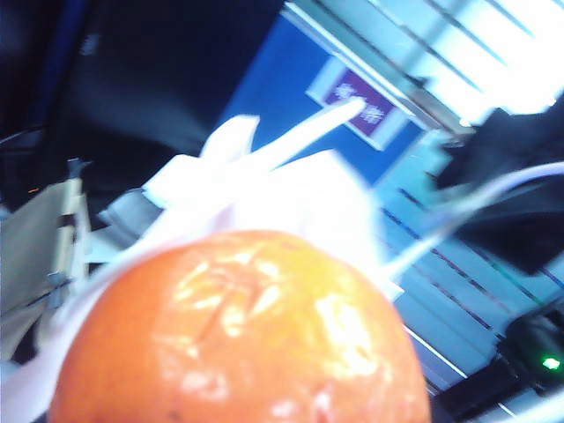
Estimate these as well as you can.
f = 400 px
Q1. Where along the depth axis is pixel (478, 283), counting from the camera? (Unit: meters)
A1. 0.825

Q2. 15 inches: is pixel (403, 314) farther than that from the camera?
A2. yes

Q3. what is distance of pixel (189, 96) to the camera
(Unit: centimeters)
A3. 64.5

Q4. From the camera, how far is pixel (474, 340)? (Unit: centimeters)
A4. 87.4

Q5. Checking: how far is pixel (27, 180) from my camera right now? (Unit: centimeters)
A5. 57.6

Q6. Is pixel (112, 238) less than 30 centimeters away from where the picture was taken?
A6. no

